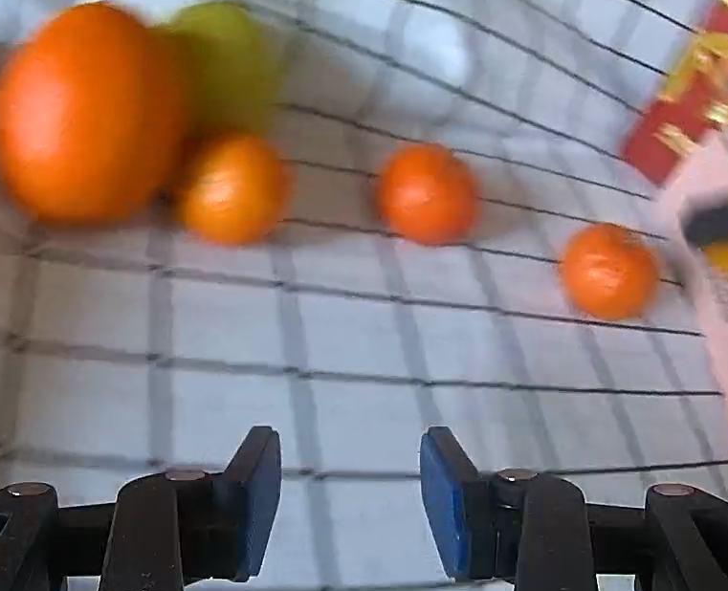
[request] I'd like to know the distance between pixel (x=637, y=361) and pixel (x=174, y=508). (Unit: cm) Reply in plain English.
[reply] The distance of pixel (x=637, y=361) from pixel (x=174, y=508) is about 27.5 cm.
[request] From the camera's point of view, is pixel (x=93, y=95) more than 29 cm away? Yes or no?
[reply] No
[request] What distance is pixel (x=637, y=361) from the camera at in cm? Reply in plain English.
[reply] From the lens, pixel (x=637, y=361) is about 31.9 cm away.
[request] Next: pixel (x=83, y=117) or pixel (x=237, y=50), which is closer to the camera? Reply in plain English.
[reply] Of pixel (x=83, y=117) and pixel (x=237, y=50), the camera is closer to pixel (x=83, y=117).
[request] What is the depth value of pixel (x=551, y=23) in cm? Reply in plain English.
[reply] The distance from the camera to pixel (x=551, y=23) is 40.5 cm.
